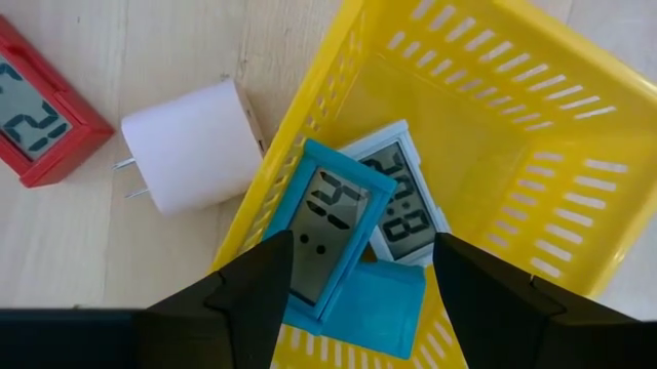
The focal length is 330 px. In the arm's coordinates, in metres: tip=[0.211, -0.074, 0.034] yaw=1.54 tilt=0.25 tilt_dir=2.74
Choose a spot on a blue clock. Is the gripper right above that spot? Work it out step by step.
Blue clock: at (329, 231)
Going straight down, the gripper lands at: (358, 239)
Error right in the picture ≈ -0.011 m
Error up in the picture ≈ 0.003 m
Picture right, in the arm's axes = (cos(yaw), sin(yaw)) = (cos(1.54), sin(1.54)) = (0.031, 1.000)
Picture up, in the arm's axes = (-sin(yaw), cos(yaw)) = (-1.000, 0.031)
Move = error right × picture right + error up × picture up = -0.011 × (0.031, 1.000) + 0.003 × (-1.000, 0.031) = (-0.003, -0.011) m
Target = tip + move = (0.211, -0.074) + (-0.003, -0.011) = (0.208, -0.085) m
Length of the move = √((-0.003)² + (-0.011)²) = 0.011 m
Lined up (within 0.02 m)? 0.011 < 0.02, so yes
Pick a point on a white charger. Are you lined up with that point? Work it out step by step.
White charger: at (190, 144)
Going straight down, the gripper lands at: (358, 239)
Error right in the picture ≈ -0.059 m
Error up in the picture ≈ 0.034 m
Picture right, in the arm's axes = (cos(yaw), sin(yaw)) = (cos(1.54), sin(1.54)) = (0.031, 1.000)
Picture up, in the arm's axes = (-sin(yaw), cos(yaw)) = (-1.000, 0.031)
Move = error right × picture right + error up × picture up = -0.059 × (0.031, 1.000) + 0.034 × (-1.000, 0.031) = (-0.036, -0.058) m
Target = tip + move = (0.211, -0.074) + (-0.036, -0.058) = (0.175, -0.132) m
Length of the move = √((-0.036)² + (-0.058)²) = 0.068 m
Lined up (within 0.02 m)? 0.068 ≥ 0.02, so no
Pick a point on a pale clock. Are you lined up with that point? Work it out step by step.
Pale clock: at (400, 210)
Going straight down, the gripper lands at: (358, 239)
Error right in the picture ≈ 0.021 m
Error up in the picture ≈ 0.007 m
Picture right, in the arm's axes = (cos(yaw), sin(yaw)) = (cos(1.54), sin(1.54)) = (0.031, 1.000)
Picture up, in the arm's axes = (-sin(yaw), cos(yaw)) = (-1.000, 0.031)
Move = error right × picture right + error up × picture up = 0.021 × (0.031, 1.000) + 0.007 × (-1.000, 0.031) = (-0.006, 0.021) m
Target = tip + move = (0.211, -0.074) + (-0.006, 0.021) = (0.205, -0.053) m
Length of the move = √((-0.006)² + 0.021²) = 0.022 m
Lined up (within 0.02 m)? 0.022 ≥ 0.02, so no
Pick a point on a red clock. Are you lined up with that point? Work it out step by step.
Red clock: at (36, 113)
Going straight down, the gripper lands at: (358, 239)
Error right in the picture ≈ -0.120 m
Error up in the picture ≈ 0.045 m
Picture right, in the arm's axes = (cos(yaw), sin(yaw)) = (cos(1.54), sin(1.54)) = (0.031, 1.000)
Picture up, in the arm's axes = (-sin(yaw), cos(yaw)) = (-1.000, 0.031)
Move = error right × picture right + error up × picture up = -0.120 × (0.031, 1.000) + 0.045 × (-1.000, 0.031) = (-0.049, -0.119) m
Target = tip + move = (0.211, -0.074) + (-0.049, -0.119) = (0.162, -0.193) m
Length of the move = √((-0.049)² + (-0.119)²) = 0.129 m
Lined up (within 0.02 m)? 0.129 ≥ 0.02, so no
